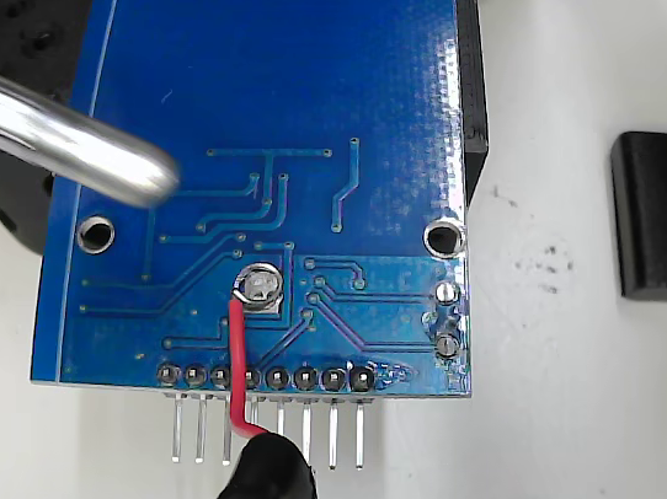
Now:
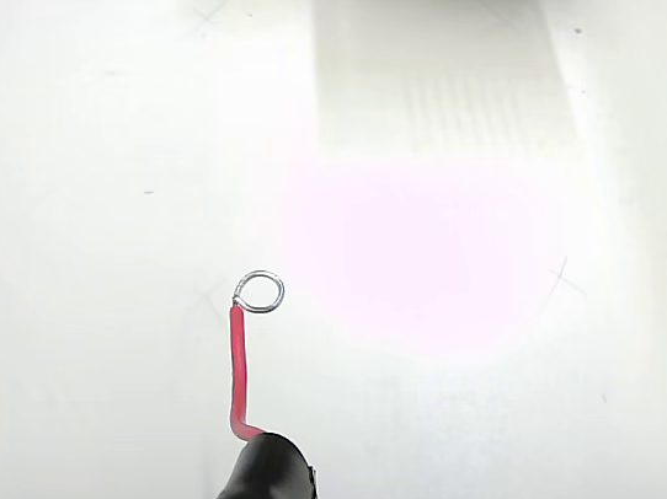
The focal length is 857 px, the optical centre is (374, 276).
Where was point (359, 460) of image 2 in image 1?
out of view
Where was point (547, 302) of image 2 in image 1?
out of view
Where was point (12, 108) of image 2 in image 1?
out of view
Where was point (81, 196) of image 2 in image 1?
out of view
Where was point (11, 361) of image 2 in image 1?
out of view
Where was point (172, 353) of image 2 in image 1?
out of view
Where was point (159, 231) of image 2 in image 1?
out of view
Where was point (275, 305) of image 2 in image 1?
out of view
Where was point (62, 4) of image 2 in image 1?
out of view
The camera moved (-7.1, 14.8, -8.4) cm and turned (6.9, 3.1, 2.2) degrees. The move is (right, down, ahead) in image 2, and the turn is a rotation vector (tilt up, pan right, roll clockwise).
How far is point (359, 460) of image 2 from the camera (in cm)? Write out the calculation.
Same point in image 1: out of view, so can't triangulate
Depth by eye ~ 23.4 cm
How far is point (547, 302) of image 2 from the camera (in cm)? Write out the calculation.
Same point in image 1: out of view, so can't triangulate
Depth by eye ~ 26.0 cm
